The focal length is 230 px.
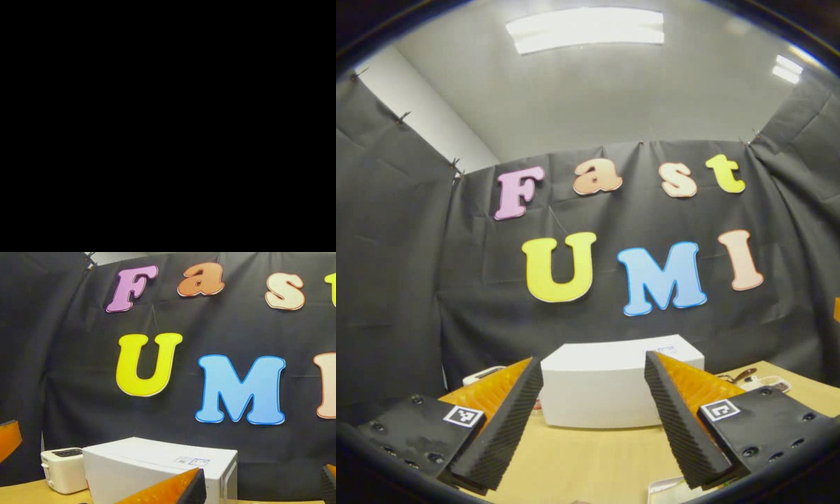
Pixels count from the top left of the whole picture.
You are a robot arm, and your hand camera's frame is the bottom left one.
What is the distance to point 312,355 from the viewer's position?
744 mm

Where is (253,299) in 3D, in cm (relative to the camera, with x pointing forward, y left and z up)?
(90.4, -35.5, 40.2)

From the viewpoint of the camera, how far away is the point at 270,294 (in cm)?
88.0

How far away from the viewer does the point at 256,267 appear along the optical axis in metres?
0.95

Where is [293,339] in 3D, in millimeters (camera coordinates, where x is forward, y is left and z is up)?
(791, -495, 183)

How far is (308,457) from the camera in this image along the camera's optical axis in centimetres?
66.0

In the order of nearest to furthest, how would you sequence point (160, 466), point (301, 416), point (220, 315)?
point (160, 466)
point (301, 416)
point (220, 315)

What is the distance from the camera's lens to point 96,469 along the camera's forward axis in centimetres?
58.3

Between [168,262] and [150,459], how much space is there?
43.51 inches

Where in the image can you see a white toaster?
(64,470)

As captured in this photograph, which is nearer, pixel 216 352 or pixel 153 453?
pixel 153 453

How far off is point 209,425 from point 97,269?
1.34 m

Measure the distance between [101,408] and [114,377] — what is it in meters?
0.18

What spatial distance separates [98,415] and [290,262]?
49.64 inches

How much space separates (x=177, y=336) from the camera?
98.4cm

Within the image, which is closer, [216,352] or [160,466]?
[160,466]

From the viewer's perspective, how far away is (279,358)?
2.615 ft

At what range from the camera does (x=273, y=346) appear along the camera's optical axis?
2.681 feet
